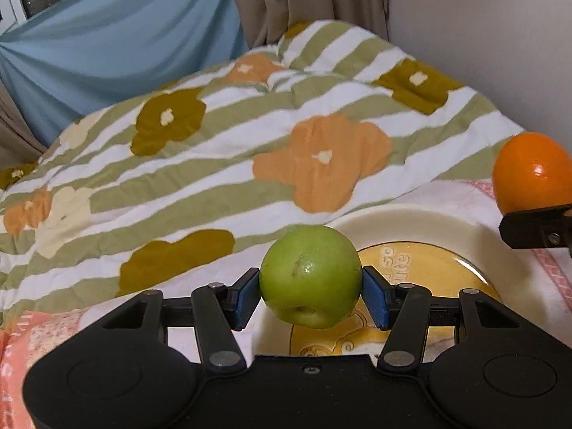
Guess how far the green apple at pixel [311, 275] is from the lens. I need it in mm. Roughly 124 mm.
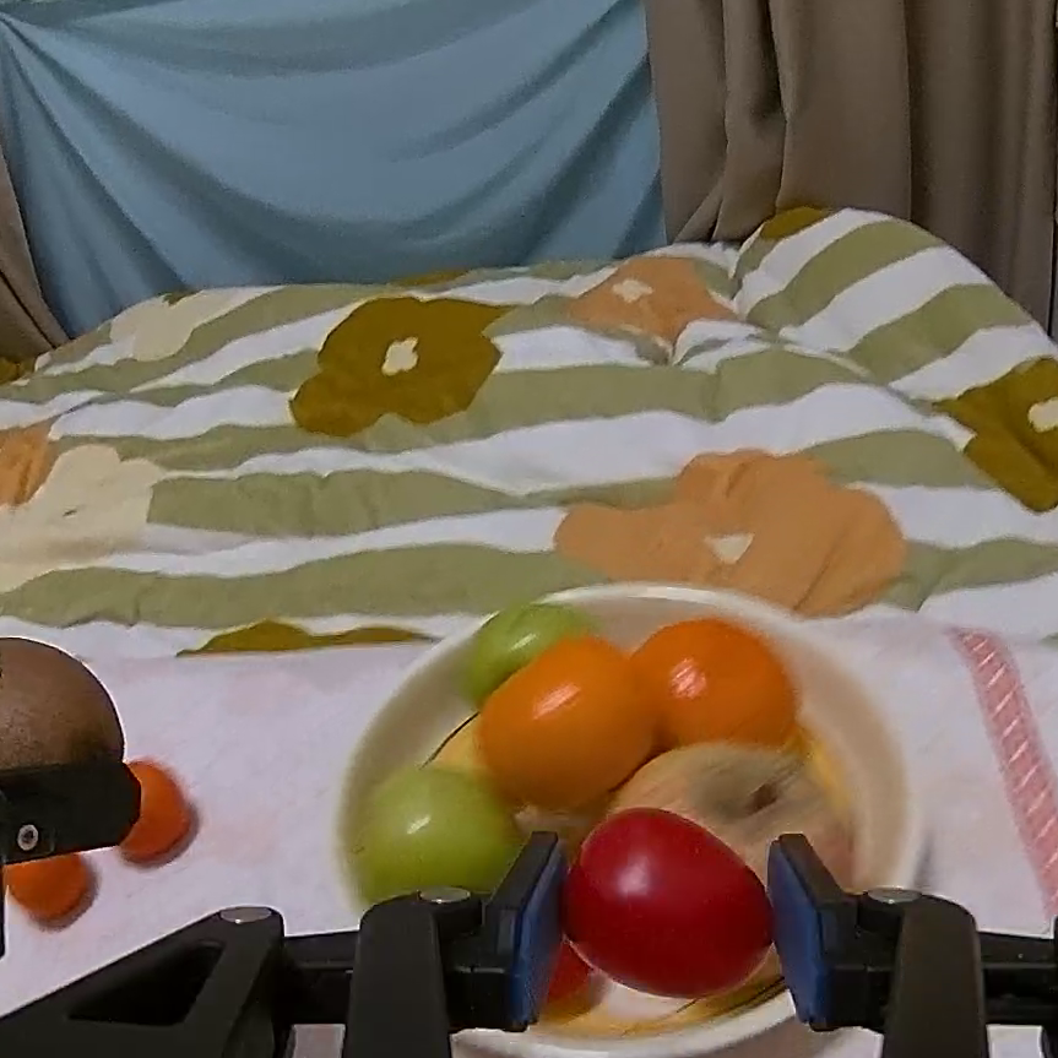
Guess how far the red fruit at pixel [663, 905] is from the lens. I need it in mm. Roughly 127 mm.
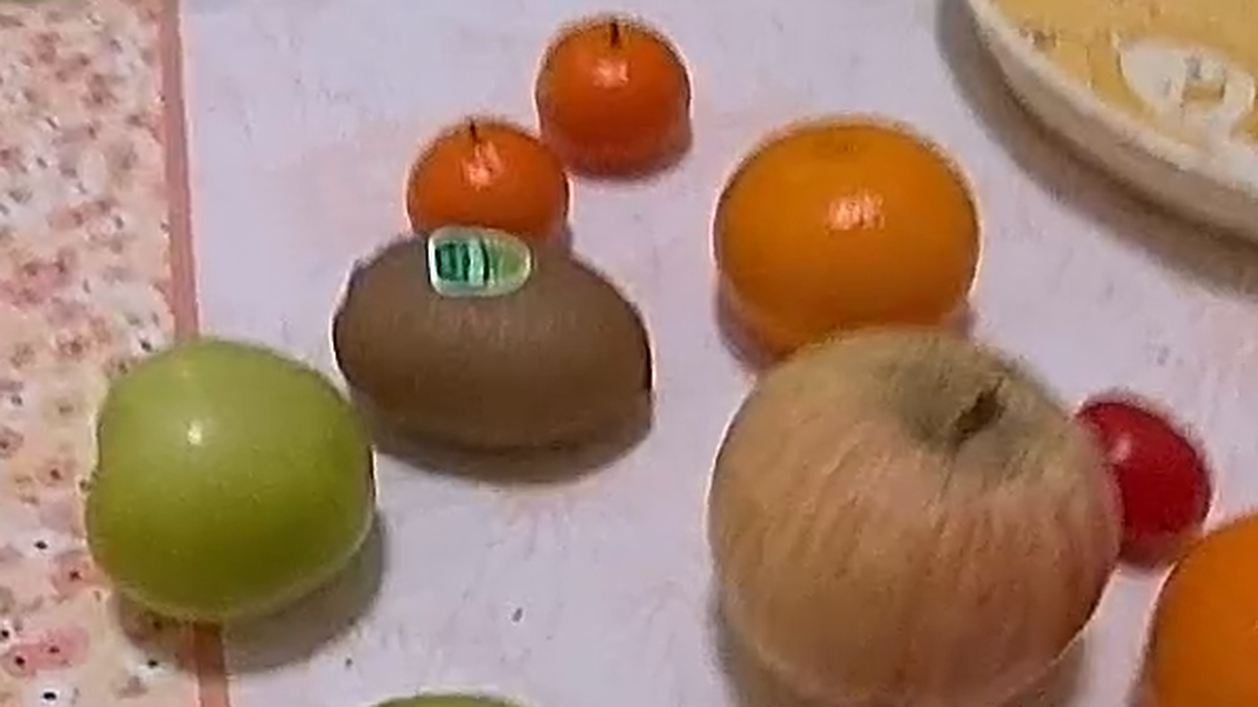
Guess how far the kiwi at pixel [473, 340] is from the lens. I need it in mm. Roughly 314 mm.
